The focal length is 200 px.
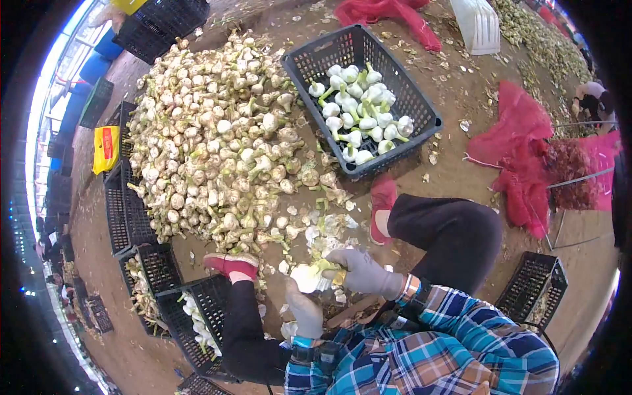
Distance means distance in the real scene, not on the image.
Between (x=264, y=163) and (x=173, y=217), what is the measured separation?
0.468 metres

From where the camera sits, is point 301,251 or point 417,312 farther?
point 301,251

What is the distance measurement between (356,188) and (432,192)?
11.29 inches

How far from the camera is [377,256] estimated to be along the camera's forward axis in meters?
0.677

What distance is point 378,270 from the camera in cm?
32.6

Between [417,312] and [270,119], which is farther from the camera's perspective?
[270,119]

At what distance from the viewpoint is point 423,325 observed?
29.3 cm

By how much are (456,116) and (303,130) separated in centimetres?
62.9

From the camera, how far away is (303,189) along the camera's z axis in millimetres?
719

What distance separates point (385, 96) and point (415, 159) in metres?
0.248

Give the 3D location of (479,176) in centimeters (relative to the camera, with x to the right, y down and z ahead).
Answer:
(64.5, -10.8, 62.6)

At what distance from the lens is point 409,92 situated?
48.4 centimetres

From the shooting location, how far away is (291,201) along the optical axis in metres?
0.727

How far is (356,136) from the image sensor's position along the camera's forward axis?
627 mm

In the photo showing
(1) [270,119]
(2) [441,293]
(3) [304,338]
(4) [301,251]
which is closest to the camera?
(2) [441,293]

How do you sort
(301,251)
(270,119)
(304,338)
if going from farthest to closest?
(301,251) → (270,119) → (304,338)

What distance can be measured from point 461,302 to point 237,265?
2.302ft

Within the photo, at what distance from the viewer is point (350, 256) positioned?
1.088 ft

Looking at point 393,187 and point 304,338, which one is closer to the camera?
point 304,338

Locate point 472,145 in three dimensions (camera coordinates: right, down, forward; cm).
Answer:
(60.9, -23.1, 61.8)

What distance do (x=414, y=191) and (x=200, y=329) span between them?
1.081 meters

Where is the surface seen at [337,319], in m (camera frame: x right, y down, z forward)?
(0.065, 0.430, 0.655)

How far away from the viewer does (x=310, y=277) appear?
0.352 meters
